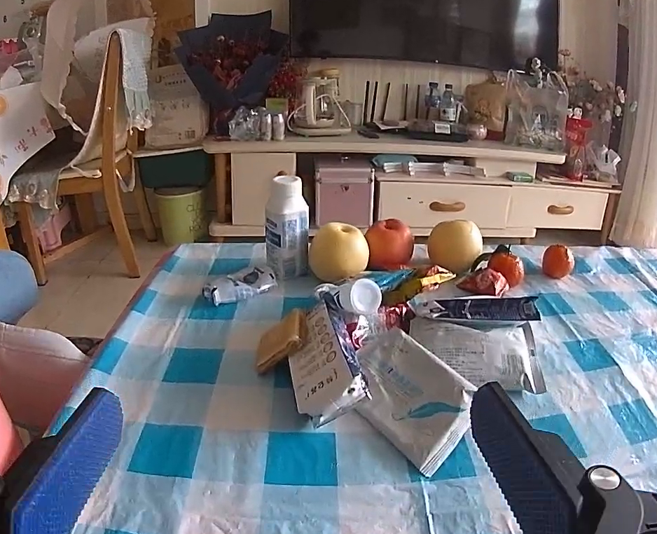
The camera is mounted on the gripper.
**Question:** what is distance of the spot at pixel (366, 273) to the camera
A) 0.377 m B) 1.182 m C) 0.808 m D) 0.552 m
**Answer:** D

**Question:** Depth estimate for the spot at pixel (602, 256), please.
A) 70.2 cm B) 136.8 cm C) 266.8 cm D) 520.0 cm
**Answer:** A

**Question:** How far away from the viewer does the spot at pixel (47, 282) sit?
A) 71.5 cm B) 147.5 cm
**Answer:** B

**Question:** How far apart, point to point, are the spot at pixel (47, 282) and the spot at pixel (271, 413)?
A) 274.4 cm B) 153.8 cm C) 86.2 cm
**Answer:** B

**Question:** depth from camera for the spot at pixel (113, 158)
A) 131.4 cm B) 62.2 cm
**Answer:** A

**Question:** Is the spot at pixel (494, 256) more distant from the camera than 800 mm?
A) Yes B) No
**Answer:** B

